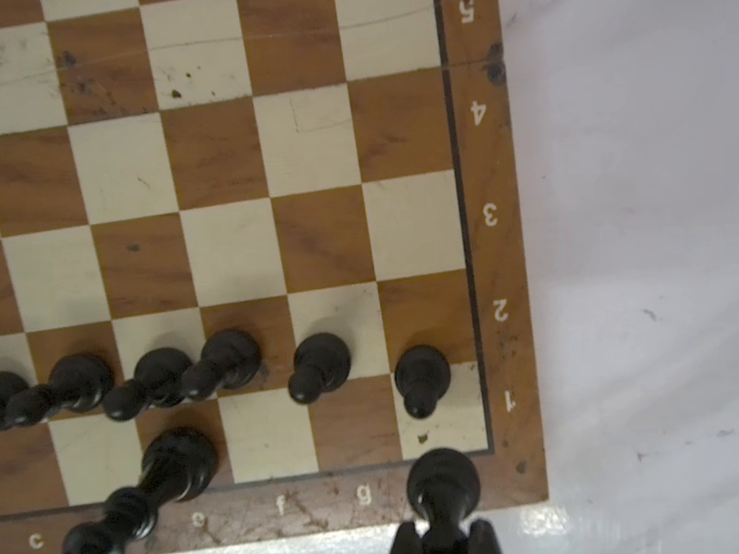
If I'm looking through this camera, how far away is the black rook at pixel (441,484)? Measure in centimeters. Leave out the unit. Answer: 10.5
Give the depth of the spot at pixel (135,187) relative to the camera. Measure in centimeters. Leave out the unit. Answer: 14.0
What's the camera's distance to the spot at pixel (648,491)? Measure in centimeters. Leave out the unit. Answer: 14.4
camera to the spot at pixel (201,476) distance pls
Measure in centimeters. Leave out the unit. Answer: 14.1
